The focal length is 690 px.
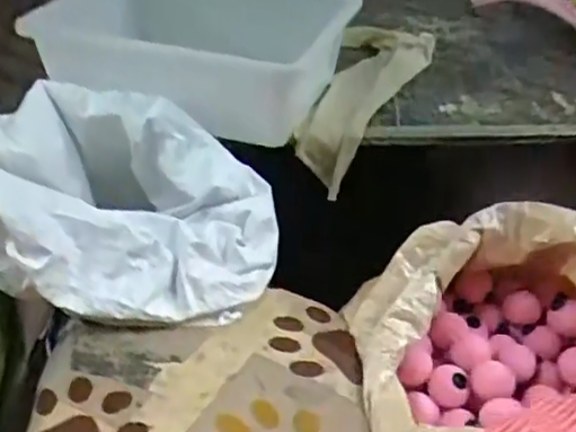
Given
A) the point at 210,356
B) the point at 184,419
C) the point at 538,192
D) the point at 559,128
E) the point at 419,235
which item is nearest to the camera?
the point at 184,419

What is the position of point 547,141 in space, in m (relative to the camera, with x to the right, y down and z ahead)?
(0.313, -0.090, 0.843)

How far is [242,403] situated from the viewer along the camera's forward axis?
0.605 metres

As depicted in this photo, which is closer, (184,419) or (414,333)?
(184,419)

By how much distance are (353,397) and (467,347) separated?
15.1cm

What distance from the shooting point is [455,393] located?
69.1 centimetres

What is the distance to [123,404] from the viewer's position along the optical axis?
1.987 ft

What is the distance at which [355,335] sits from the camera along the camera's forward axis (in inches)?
27.63

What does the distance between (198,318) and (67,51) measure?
39.2 cm

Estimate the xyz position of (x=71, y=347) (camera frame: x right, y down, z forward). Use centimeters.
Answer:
(-21.3, 13.0, 66.7)

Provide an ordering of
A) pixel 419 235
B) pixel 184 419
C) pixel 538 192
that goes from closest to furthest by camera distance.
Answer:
pixel 184 419, pixel 419 235, pixel 538 192

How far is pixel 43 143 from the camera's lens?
0.741 meters

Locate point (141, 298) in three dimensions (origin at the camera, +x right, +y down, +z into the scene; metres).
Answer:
(-0.145, 0.082, 0.674)

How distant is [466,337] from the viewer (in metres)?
0.730

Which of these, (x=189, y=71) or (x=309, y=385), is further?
(x=189, y=71)

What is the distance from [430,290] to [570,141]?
29.4cm

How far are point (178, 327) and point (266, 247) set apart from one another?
0.130 meters

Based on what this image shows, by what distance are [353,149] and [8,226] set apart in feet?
1.384

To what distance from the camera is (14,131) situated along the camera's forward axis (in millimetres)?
712

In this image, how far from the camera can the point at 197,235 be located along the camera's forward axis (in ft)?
2.376

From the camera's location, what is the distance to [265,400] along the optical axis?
61.3 cm

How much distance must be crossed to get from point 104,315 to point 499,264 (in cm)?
42.1

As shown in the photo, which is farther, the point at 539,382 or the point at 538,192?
the point at 538,192
